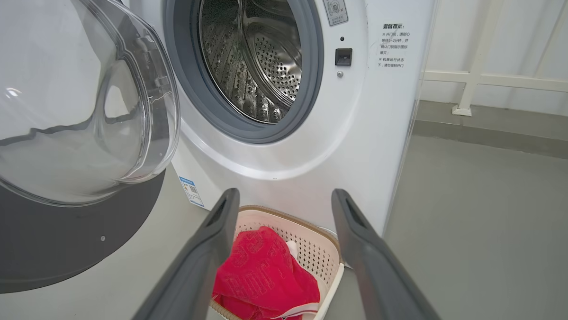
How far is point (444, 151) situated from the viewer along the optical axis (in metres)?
0.95

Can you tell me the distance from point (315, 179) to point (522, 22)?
1.12 metres

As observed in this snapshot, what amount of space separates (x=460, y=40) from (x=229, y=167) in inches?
43.90

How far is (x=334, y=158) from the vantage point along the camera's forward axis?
0.39 m

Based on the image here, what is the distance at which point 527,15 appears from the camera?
88.2cm

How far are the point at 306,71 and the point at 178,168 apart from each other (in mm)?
492

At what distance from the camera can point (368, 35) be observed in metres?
0.28

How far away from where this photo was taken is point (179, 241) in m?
0.67

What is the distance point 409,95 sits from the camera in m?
0.30

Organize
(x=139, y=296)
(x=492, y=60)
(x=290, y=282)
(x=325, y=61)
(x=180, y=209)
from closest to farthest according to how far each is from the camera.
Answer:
(x=325, y=61)
(x=290, y=282)
(x=139, y=296)
(x=180, y=209)
(x=492, y=60)

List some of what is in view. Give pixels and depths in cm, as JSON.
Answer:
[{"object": "clothes", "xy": [259, 267], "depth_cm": 45.9}, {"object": "basket", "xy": [324, 258], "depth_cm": 49.6}]

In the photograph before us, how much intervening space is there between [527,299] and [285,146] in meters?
0.59

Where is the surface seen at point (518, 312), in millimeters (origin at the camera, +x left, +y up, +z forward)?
(-471, -304, 434)

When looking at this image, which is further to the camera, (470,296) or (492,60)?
(492,60)

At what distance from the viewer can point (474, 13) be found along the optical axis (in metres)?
0.95

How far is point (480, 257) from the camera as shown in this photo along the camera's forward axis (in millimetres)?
548

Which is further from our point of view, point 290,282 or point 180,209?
point 180,209

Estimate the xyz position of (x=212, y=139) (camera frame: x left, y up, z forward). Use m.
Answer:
(0.168, 0.049, 0.555)
